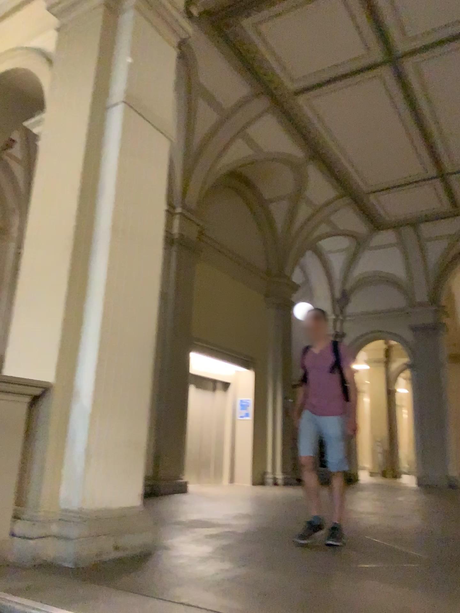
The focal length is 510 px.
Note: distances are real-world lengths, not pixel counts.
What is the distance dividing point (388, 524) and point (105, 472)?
2.89m

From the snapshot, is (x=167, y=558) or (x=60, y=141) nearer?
(x=167, y=558)

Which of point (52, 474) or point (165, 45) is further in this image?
point (165, 45)

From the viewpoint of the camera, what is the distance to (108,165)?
369 cm

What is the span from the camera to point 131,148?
151 inches

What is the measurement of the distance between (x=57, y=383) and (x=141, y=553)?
3.83 ft

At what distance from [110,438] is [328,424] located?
1.77 m

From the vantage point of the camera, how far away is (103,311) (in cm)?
346

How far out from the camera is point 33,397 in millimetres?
3158

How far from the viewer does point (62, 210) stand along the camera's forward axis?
11.8 feet

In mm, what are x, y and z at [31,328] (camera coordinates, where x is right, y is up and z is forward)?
(-1337, -156, 3428)

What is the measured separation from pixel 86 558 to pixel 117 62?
11.3 ft

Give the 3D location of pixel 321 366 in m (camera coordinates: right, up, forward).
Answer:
(0.76, -0.52, 4.32)

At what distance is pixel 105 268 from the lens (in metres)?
3.52

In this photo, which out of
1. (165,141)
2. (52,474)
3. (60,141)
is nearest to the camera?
(52,474)

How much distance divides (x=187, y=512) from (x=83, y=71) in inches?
156

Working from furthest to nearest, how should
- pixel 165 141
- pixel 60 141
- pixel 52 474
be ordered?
pixel 165 141
pixel 60 141
pixel 52 474

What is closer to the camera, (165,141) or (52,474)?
(52,474)

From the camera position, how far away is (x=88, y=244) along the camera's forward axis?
3.56m

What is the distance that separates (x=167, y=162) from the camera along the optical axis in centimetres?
426

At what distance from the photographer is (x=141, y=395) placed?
11.5ft

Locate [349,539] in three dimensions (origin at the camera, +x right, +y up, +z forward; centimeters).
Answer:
(92, -182, 398)

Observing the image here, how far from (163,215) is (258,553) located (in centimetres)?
254
